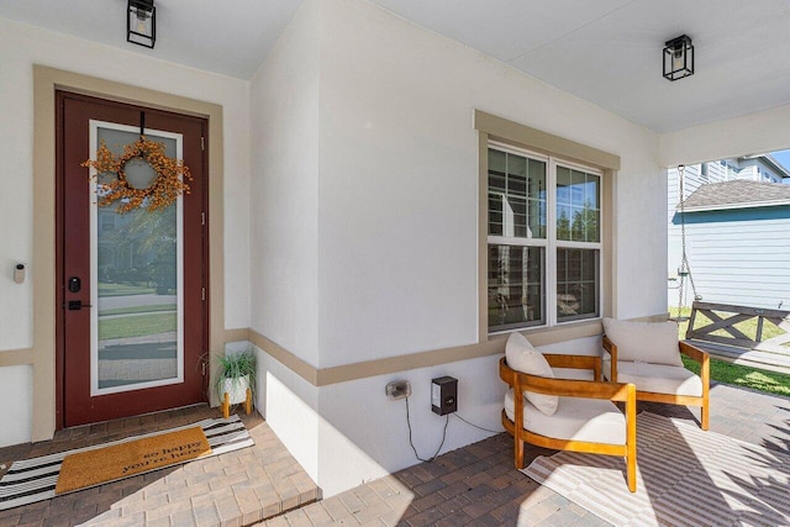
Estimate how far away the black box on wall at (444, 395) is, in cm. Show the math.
Edges: (444, 375), (444, 415)
Physical size ≈ 27.9 cm
Apparent size = 415 - 375 = 40 px
Focal length ≈ 400 px
Depth = focal length * physical size / apparent size = 400 * 27.9 / 40 = 279.0 cm
